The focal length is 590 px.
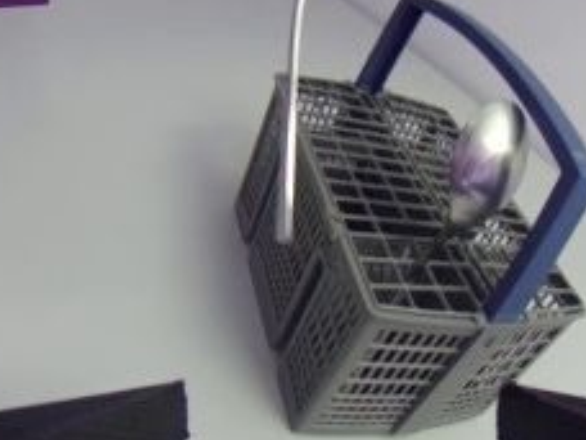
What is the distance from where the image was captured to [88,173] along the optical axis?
0.445 metres

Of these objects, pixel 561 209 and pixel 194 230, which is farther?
pixel 194 230

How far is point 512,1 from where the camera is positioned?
783mm

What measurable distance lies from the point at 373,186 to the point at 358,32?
0.652m

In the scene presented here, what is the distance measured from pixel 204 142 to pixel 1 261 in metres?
0.229

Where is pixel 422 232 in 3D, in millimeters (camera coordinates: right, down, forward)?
(70, 7, 313)

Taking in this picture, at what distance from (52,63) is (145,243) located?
10.55 inches

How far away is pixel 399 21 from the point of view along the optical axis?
386 millimetres

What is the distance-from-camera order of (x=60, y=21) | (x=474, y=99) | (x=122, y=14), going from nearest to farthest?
(x=60, y=21) < (x=122, y=14) < (x=474, y=99)

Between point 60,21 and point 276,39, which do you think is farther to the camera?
point 276,39

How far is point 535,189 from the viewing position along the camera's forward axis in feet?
2.246

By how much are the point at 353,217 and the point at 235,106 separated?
329 millimetres

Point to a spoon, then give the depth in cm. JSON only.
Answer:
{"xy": [481, 160], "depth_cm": 25.1}

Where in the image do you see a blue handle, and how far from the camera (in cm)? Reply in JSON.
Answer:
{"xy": [541, 106], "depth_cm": 25.1}

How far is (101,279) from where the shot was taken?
370 mm

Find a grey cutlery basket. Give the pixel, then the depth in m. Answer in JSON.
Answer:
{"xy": [373, 315], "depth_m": 0.251}

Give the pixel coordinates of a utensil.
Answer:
(296, 70)

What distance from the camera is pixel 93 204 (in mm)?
420

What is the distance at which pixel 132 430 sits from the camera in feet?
0.273

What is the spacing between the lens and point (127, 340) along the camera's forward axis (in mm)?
340

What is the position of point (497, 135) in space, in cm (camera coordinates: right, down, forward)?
(9.2, -3.9, 25.1)
